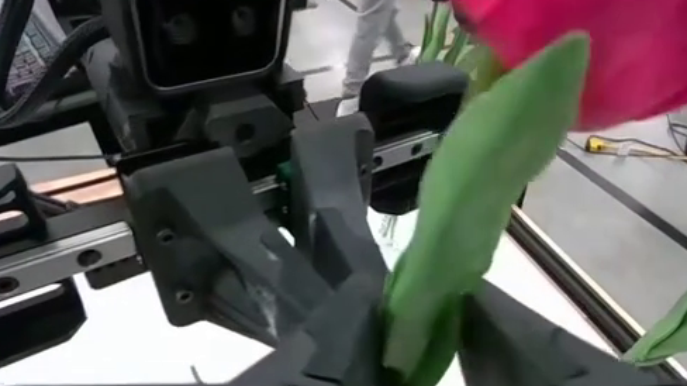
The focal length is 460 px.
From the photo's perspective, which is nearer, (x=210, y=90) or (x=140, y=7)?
(x=140, y=7)

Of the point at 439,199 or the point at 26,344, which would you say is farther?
the point at 26,344

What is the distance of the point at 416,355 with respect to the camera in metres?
0.093

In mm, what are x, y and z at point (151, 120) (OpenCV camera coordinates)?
(-62, -23, 151)

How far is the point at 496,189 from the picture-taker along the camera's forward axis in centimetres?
7.2

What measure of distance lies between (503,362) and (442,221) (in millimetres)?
25

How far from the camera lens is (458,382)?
44.7cm

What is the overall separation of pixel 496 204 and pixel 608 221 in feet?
7.112

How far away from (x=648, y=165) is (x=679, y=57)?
2636 millimetres

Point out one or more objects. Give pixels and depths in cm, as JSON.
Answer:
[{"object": "green leaf", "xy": [410, 340], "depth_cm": 9.1}]

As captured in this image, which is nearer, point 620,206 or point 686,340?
point 686,340

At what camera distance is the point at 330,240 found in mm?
132

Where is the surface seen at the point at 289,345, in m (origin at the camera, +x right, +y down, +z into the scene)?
(-0.008, 0.023, 0.067)

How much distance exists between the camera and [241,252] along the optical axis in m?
0.124

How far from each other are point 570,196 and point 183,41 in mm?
2227

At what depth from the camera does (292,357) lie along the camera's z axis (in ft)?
0.209

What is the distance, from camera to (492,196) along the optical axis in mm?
73

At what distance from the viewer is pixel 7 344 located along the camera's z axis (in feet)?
0.472
